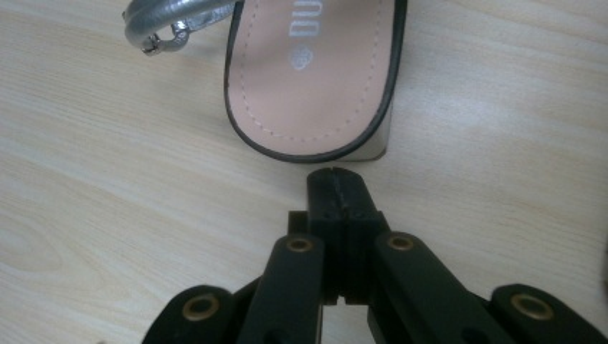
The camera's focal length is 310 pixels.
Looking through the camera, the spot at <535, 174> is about 122 millimetres away.
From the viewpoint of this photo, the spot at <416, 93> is 131 millimetres away.
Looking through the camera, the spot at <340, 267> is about 78 millimetres away.
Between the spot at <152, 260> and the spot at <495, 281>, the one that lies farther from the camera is the spot at <152, 260>.
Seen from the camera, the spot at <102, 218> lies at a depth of 166 millimetres.
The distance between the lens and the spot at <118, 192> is 164 millimetres.
